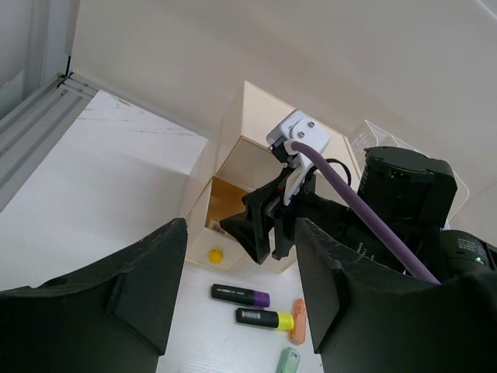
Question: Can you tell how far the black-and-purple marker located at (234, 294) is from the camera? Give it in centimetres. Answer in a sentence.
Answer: The black-and-purple marker located at (234, 294) has a depth from the camera of 49.6 cm.

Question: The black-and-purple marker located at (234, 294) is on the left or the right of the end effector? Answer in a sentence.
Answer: With respect to the fingers, the black-and-purple marker located at (234, 294) is located on the left.

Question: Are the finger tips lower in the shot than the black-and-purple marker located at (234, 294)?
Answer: No.

